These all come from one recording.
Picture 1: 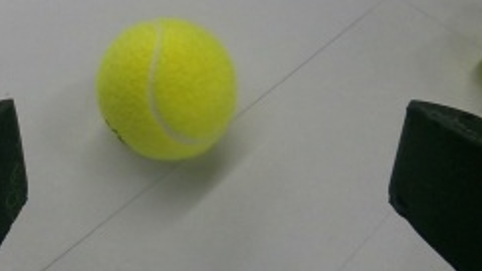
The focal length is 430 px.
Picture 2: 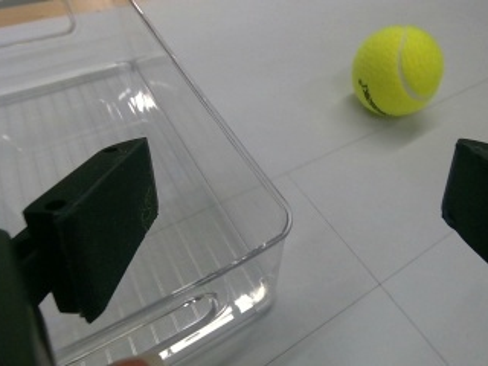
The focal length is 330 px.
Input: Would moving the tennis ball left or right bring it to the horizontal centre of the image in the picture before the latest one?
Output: Right.
